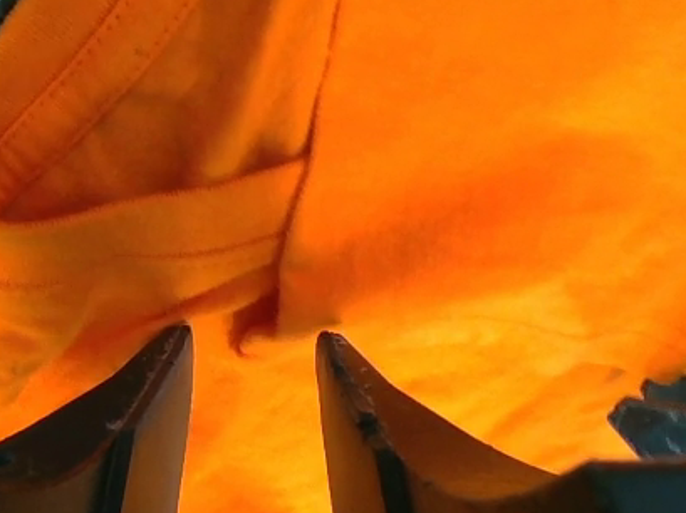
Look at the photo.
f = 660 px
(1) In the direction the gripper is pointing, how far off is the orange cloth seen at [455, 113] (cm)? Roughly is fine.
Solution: 3 cm in the pointing direction.
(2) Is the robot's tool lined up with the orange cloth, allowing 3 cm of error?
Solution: no
